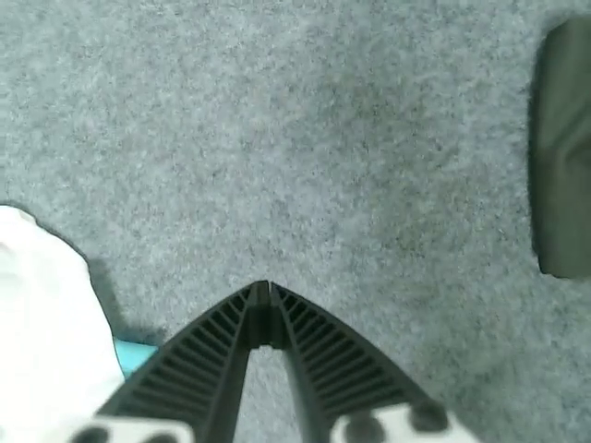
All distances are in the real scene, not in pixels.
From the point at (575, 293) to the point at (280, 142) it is 21 cm.
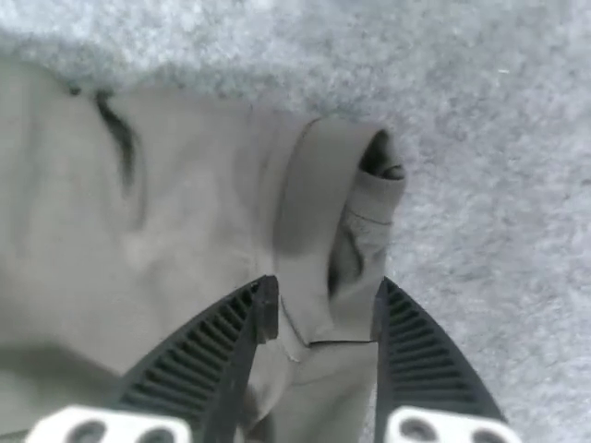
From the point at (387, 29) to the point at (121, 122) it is 10 cm.
